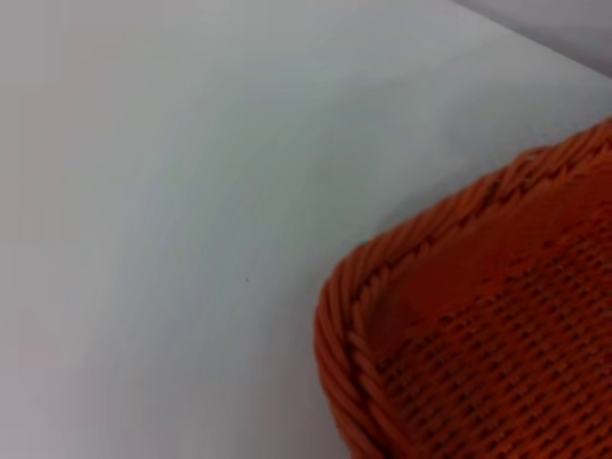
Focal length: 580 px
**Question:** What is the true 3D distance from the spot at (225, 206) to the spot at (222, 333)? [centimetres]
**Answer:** 5.9

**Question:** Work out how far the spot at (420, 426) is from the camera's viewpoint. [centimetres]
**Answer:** 25.6

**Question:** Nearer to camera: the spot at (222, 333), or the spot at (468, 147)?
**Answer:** spot at (222, 333)

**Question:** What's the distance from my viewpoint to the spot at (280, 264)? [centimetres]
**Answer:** 26.4

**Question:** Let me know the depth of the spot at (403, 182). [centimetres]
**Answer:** 30.3

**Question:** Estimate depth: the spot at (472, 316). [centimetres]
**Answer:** 28.6

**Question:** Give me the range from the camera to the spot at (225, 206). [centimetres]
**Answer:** 26.9

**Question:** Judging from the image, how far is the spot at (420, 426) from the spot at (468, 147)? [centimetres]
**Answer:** 15.6

